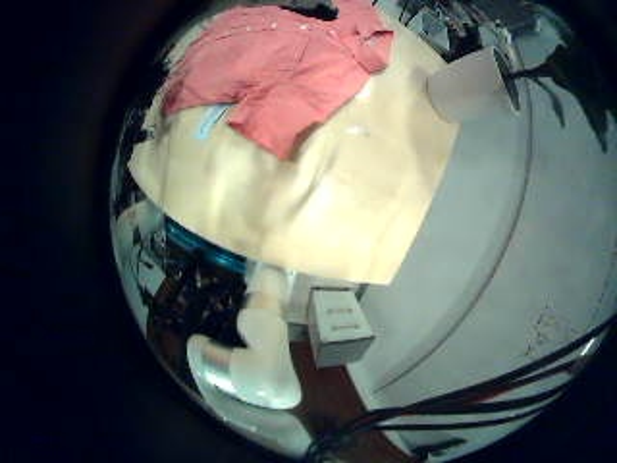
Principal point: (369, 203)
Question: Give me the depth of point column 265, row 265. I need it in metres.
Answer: 0.277m

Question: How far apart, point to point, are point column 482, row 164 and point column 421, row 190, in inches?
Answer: 23.9in

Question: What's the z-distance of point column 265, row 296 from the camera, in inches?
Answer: 7.8in

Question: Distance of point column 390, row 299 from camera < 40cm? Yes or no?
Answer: no

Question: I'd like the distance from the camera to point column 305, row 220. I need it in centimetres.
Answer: 28.8cm

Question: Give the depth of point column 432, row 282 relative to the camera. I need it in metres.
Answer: 0.725m

